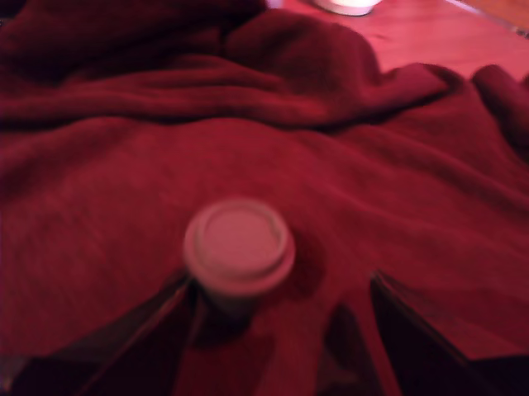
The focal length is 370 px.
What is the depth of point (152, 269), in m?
0.150
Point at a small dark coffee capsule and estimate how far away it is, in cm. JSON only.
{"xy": [237, 248], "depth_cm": 11.5}
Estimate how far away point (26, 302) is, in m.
0.134
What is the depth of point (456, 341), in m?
0.080
